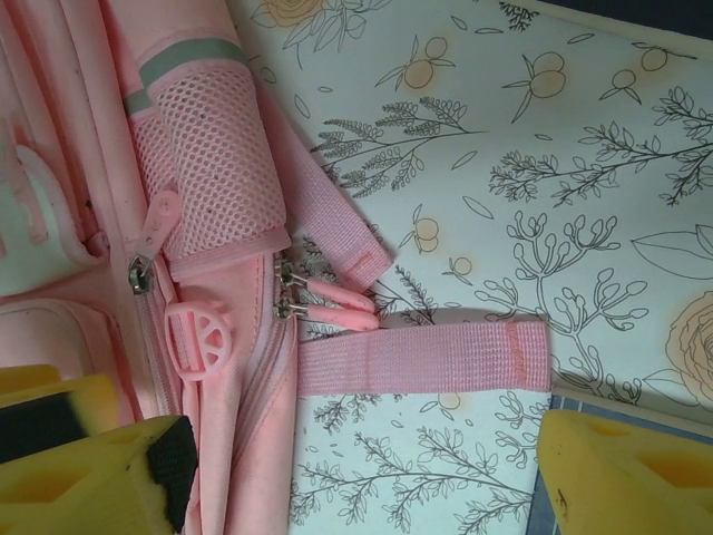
Depth-wise, along the approach, the loose strap at pixel (446, 357) lies in front of the fingers by 7.3 centimeters.
The lateral correction needed for the loose strap at pixel (446, 357) is to the right.
The forward offset of the paired zip pulls at pixel (339, 314) from the gripper's fingertips along the approach axis is 9.2 centimeters.
